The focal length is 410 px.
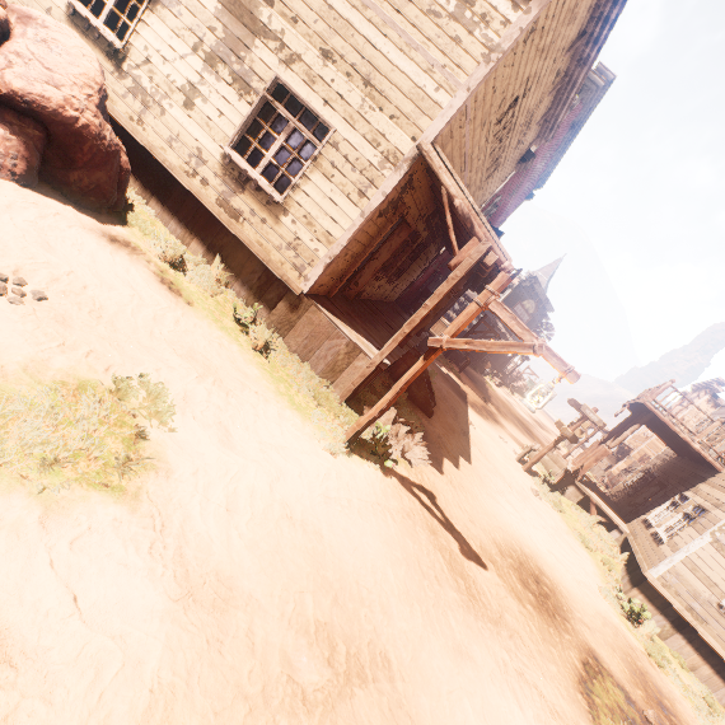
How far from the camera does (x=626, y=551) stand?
13.8 metres

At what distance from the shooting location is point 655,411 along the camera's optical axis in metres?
14.4

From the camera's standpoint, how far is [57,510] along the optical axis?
2.68m

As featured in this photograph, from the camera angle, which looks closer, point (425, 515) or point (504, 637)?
point (504, 637)

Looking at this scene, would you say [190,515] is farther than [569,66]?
No

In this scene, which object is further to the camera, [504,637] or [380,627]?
[504,637]

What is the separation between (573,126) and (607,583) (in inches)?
785

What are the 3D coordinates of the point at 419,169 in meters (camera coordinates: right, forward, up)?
(0.99, 7.12, 3.32)

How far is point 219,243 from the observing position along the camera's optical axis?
7.72 metres

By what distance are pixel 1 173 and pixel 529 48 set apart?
8.05 metres

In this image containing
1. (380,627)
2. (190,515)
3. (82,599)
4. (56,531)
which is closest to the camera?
(82,599)

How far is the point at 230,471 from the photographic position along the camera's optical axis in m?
4.09

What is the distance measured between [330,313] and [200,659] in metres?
5.73

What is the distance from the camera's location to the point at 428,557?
5462mm

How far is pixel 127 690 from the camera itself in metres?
2.20

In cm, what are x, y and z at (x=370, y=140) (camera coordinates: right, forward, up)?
(14, 673, 359)

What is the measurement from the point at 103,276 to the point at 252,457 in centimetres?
300

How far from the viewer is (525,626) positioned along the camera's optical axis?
5912 mm

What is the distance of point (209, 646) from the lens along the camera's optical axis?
2.67 meters

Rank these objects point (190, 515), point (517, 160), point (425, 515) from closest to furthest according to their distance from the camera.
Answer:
point (190, 515)
point (425, 515)
point (517, 160)

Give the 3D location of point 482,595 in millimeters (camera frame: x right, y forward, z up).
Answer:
(1736, 5714, -3366)

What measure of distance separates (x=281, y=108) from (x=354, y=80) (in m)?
1.28

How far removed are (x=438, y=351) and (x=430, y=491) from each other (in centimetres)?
296
